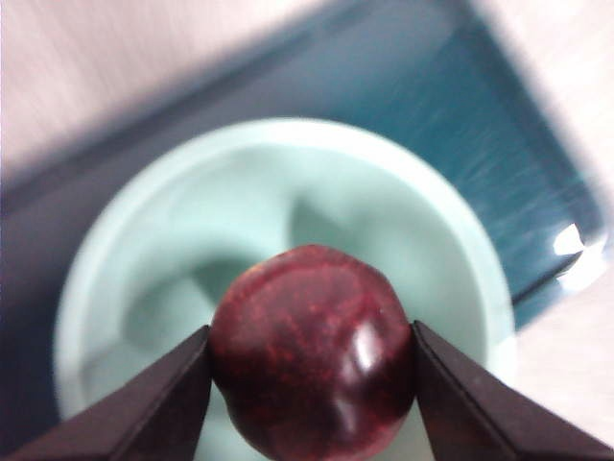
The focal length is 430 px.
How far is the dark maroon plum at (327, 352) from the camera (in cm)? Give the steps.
Physical size ≈ 5.0 cm
Opposite edges: (211, 352), (412, 352)
Apparent size = 412 - 211 = 201 px
Depth = focal length * physical size / apparent size = 430 * 5.0 / 201 = 10.7 cm
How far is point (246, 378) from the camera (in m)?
0.11
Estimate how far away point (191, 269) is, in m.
0.17
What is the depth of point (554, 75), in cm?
20.5
